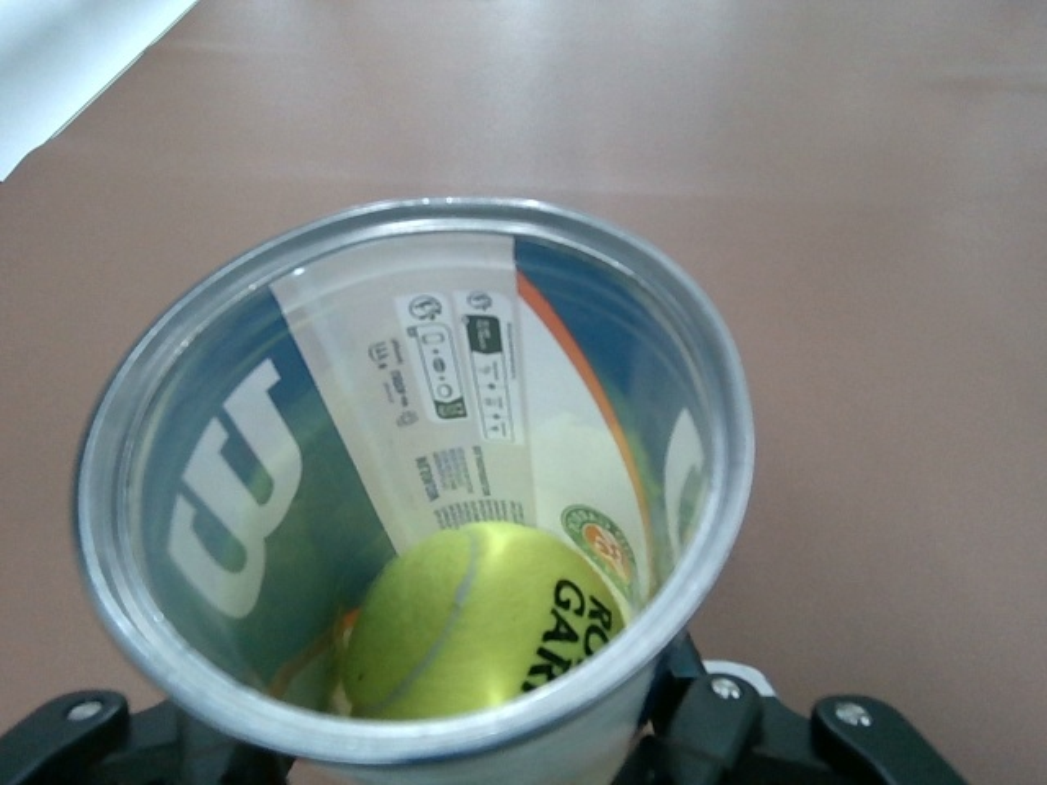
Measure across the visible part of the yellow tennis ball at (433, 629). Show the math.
True span ≈ 6.5 cm
Opposite edges: (342, 660), (597, 575)
Span in pixels = √((597 - 342)² + (660 - 575)²) = 269 px
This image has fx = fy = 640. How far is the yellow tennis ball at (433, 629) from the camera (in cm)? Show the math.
Depth = focal length × true span / span in pixels = 640 × 6.5 / 269 = 15.5 cm
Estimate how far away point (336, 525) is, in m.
0.154
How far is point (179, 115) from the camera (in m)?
0.537
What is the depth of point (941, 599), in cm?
27.1
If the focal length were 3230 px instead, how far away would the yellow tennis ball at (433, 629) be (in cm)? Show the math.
Depth = focal length × true span / span in pixels = 3230 × 6.5 / 269 = 78.0 cm
